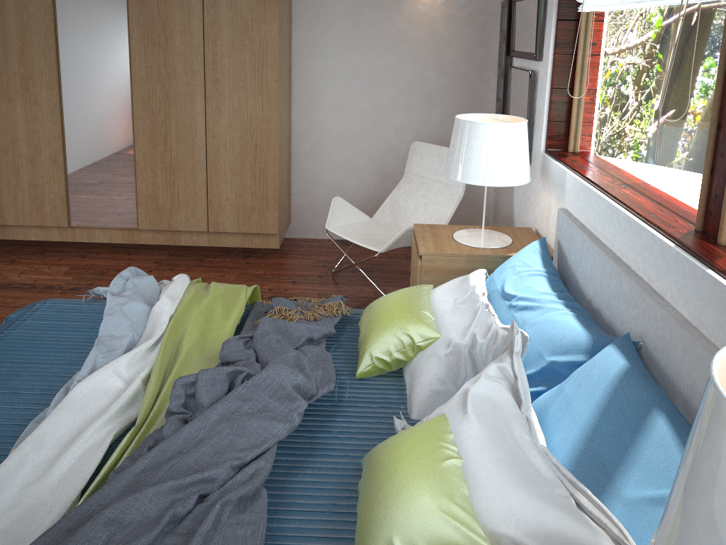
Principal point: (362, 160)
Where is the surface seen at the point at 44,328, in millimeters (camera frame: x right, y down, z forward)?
(-1248, 660, 2422)

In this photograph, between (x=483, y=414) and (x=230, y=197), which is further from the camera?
(x=230, y=197)

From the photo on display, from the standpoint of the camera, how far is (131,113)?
12.3 feet

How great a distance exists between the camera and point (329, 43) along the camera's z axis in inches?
166

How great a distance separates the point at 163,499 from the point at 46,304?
1.56m

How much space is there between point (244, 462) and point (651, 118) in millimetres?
1745

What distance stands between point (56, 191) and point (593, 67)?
10.4ft

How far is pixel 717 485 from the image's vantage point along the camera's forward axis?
649mm

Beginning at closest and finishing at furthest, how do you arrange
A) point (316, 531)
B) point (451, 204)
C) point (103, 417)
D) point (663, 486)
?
1. point (663, 486)
2. point (316, 531)
3. point (103, 417)
4. point (451, 204)

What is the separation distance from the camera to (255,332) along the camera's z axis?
217cm

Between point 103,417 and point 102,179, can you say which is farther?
point 102,179

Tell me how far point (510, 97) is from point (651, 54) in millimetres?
1490

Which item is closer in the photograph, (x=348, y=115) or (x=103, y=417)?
(x=103, y=417)

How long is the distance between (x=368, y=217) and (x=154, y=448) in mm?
2493

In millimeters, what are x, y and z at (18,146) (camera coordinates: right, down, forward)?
(-2104, -83, 3781)

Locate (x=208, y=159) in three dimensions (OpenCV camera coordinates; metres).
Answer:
(-0.95, -0.01, 3.77)

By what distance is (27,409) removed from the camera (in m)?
1.91

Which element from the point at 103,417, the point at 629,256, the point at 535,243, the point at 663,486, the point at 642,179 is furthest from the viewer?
the point at 535,243

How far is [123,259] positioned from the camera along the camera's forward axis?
3.98 m

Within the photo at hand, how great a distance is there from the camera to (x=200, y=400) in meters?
1.71

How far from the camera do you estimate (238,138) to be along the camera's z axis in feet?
12.3

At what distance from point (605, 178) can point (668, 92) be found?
1.72 ft

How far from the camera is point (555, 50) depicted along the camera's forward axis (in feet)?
9.93
